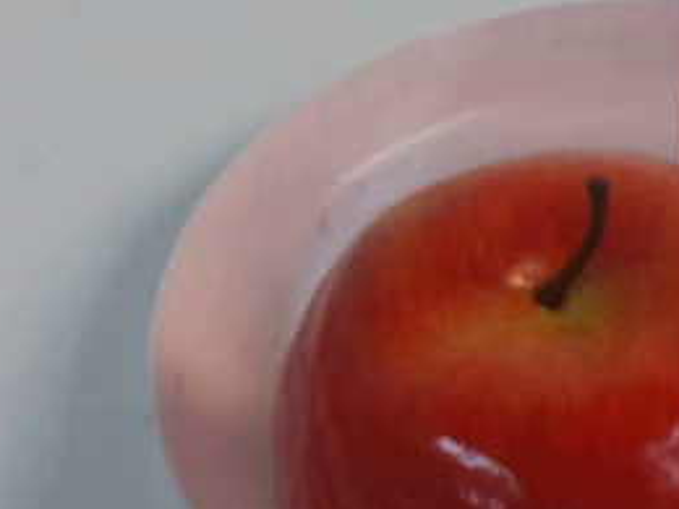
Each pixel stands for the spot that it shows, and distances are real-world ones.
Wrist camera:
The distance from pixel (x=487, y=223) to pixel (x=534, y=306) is 0.5 inches.
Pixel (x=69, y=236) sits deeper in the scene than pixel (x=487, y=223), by 4.4 inches.
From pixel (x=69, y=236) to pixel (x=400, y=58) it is 3.0 inches.
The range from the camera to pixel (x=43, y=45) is 14.4 inches.
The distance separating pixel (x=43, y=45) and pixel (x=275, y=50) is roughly 2.1 inches.
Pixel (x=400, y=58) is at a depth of 12.8 inches.
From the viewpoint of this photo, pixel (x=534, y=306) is 7.9 inches away.
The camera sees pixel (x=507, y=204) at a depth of 8.2 inches.
